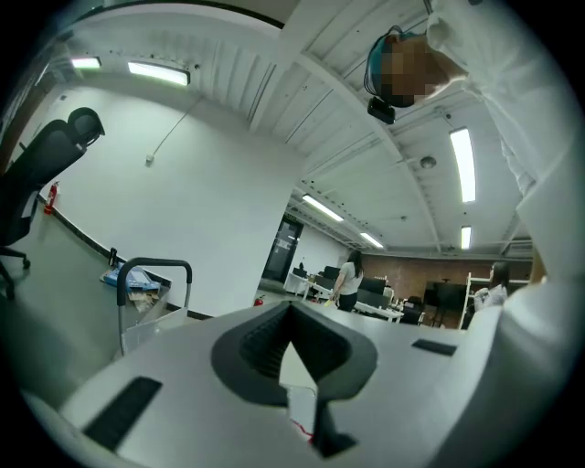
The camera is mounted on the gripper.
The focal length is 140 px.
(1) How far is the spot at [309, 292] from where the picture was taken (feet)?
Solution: 14.8
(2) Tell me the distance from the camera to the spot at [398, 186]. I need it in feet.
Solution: 6.6
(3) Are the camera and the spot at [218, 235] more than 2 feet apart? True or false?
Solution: True.
